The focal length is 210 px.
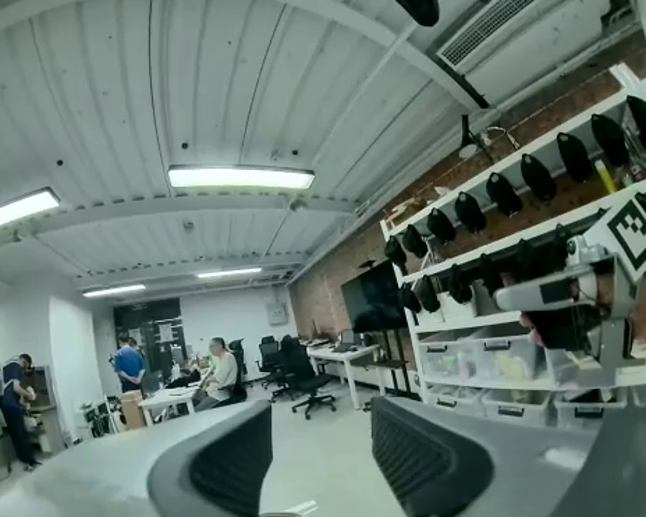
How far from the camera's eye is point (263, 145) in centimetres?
181.6

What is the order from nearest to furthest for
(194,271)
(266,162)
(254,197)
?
(266,162)
(254,197)
(194,271)

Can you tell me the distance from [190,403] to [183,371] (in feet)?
4.25

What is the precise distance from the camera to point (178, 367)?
257.0 cm

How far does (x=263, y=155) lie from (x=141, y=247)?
240.9cm

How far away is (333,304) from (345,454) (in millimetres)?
2624

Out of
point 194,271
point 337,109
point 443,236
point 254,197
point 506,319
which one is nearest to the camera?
point 506,319

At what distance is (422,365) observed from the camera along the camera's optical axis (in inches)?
57.26

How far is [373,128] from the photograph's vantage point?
6.218 ft

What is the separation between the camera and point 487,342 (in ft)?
3.40

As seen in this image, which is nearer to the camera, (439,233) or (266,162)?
(439,233)

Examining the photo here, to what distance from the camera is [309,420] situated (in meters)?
2.18

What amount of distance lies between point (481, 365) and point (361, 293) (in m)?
1.53

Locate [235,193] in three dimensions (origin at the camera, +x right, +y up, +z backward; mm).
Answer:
(-983, 773, -2314)

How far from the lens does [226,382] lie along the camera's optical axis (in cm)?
215.8

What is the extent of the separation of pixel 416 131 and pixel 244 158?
1.73 m

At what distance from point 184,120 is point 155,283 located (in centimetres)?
376.5

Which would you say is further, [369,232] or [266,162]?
[369,232]

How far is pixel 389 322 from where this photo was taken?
2059 millimetres

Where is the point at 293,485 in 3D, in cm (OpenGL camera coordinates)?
(-22.0, -169.2, -102.6)

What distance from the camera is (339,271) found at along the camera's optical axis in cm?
366.6

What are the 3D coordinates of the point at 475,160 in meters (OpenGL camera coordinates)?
(1.361, 0.927, -1.646)

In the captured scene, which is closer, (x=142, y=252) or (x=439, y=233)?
(x=439, y=233)
